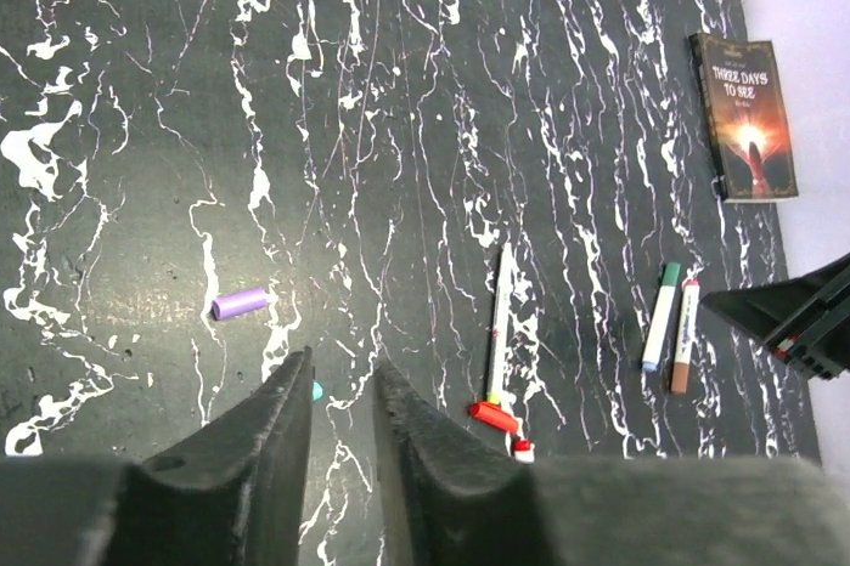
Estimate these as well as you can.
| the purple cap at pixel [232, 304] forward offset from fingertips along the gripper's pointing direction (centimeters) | 11.1 |
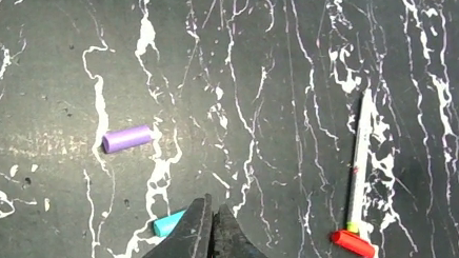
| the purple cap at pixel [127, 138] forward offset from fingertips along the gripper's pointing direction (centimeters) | 11.8 |
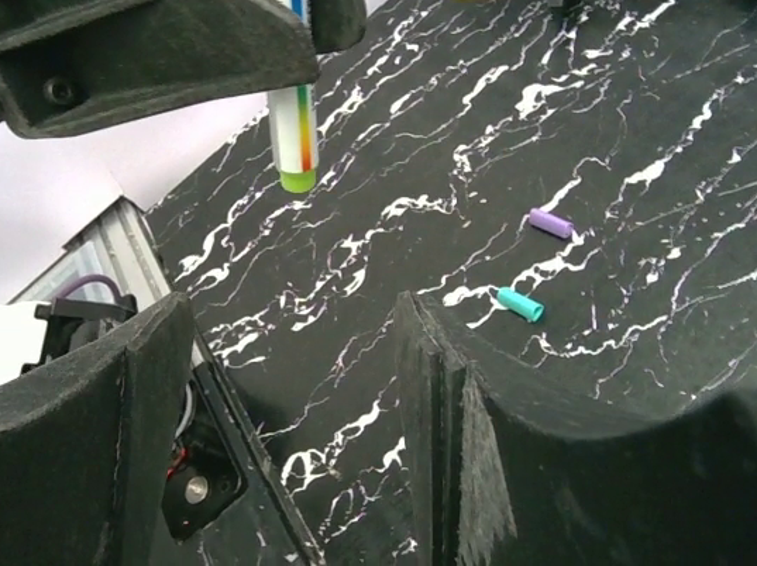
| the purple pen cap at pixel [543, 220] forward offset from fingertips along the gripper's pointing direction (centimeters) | 20.6 |
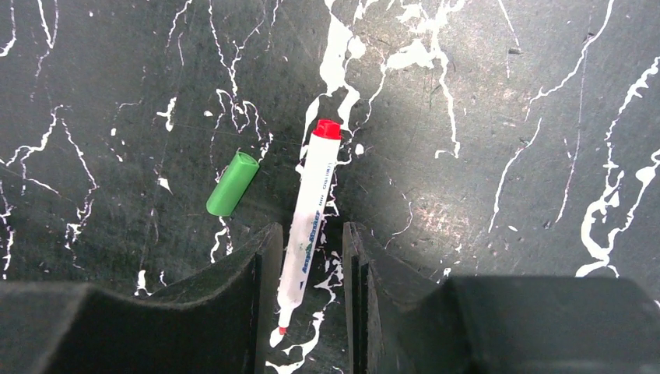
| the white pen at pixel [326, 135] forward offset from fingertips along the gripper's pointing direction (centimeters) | 2.8 |
